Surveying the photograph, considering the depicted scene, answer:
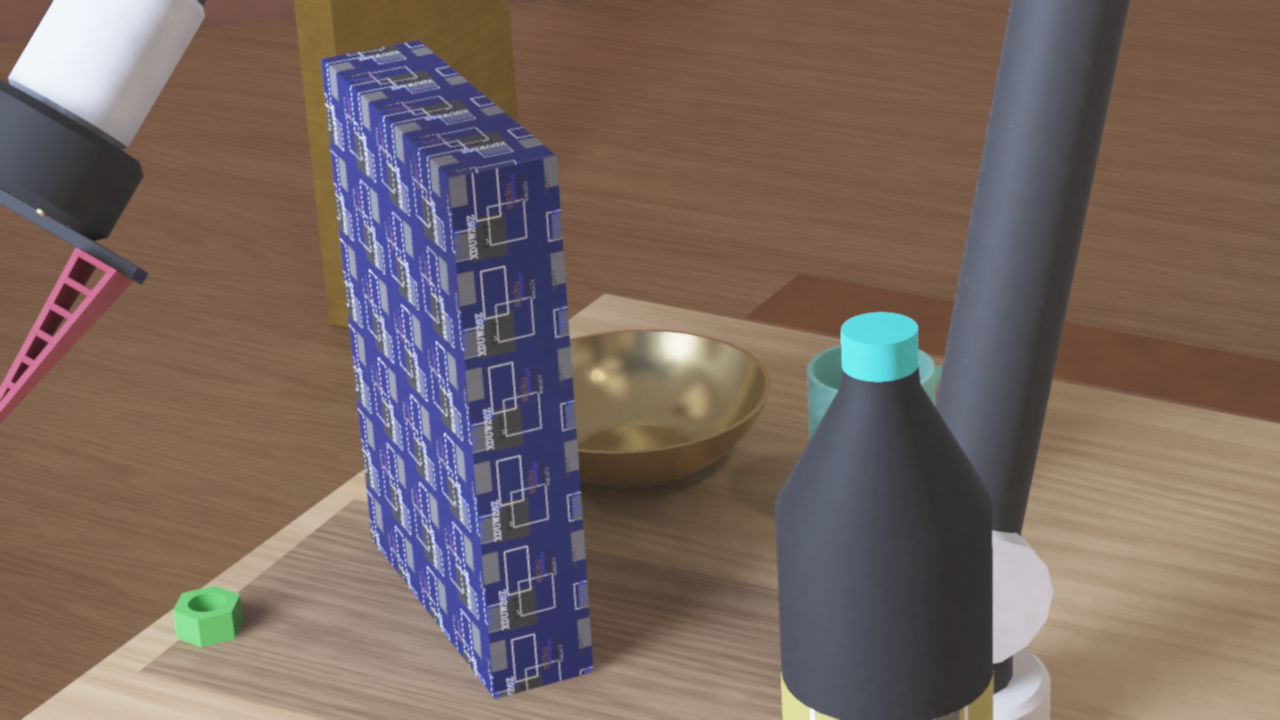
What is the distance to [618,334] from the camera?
71.51 inches

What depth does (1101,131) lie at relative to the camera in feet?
4.400

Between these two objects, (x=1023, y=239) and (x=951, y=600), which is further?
(x=1023, y=239)

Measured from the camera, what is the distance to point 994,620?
4.620ft

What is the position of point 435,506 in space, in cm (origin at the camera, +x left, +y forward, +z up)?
(10.6, 154.7, -7.6)

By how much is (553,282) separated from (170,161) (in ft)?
10.196

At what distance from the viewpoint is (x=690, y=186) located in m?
4.268

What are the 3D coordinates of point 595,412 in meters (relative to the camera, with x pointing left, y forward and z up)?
(0.027, 1.801, -0.032)

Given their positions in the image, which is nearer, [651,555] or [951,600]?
[951,600]

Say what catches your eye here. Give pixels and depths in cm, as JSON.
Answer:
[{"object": "nut", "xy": [208, 616], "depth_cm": 158.3}, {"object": "box", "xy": [462, 360], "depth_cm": 144.5}]

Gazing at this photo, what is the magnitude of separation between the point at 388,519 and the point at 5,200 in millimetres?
444

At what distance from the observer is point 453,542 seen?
5.021 feet

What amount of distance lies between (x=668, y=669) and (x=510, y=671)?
0.274ft

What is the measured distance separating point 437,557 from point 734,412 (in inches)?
10.66

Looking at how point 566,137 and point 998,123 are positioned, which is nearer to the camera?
point 998,123

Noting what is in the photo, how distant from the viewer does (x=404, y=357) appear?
1539mm

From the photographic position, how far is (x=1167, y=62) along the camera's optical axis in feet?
15.164

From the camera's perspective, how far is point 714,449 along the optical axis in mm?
1694
